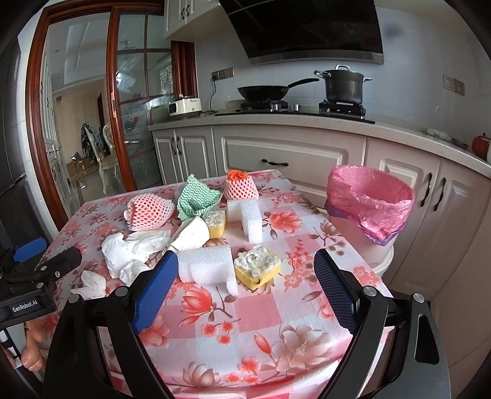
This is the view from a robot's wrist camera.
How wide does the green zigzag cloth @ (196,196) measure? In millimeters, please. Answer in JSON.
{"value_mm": 75}
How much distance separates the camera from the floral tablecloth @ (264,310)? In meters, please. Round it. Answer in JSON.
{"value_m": 0.23}
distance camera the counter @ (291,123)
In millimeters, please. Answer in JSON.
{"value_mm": 653}
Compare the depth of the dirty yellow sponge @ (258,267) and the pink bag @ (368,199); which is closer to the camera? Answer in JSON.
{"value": "dirty yellow sponge"}
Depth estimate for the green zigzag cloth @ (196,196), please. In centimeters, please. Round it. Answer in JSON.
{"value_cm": 45}
